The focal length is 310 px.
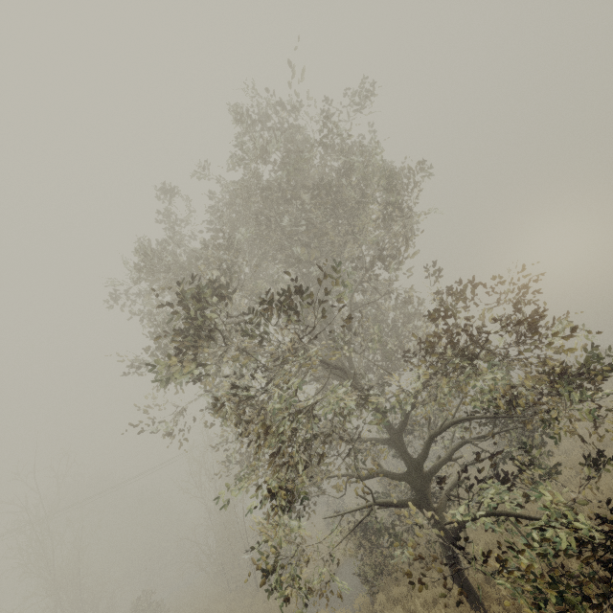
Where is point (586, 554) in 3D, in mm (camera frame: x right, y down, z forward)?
(7627, 6740, 8344)

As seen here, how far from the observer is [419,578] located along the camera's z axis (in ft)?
20.0

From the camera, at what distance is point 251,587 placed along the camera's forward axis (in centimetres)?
1919

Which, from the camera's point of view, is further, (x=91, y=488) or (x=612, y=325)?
(x=612, y=325)

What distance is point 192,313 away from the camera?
16.2ft

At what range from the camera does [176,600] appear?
92.9 ft

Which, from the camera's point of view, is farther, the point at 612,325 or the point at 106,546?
the point at 612,325

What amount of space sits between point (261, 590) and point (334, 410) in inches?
693

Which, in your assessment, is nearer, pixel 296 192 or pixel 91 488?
pixel 296 192

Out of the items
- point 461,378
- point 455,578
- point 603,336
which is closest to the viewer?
point 461,378

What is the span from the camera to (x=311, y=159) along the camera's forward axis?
26.5ft

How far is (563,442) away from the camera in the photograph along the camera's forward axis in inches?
589

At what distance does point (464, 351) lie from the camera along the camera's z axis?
6430 mm

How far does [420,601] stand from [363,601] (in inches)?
152

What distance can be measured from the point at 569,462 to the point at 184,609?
1078 inches

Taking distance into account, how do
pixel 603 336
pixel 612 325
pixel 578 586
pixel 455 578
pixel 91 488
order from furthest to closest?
pixel 612 325 → pixel 603 336 → pixel 91 488 → pixel 455 578 → pixel 578 586

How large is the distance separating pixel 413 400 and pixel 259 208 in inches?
285

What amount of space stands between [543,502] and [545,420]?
950 centimetres

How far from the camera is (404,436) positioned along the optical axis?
517 inches

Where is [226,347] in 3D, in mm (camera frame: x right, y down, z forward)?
(-1315, 669, 5039)

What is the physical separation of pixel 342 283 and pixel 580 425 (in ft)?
65.2

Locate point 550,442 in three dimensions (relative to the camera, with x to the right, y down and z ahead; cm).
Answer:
(1294, 724, 1627)
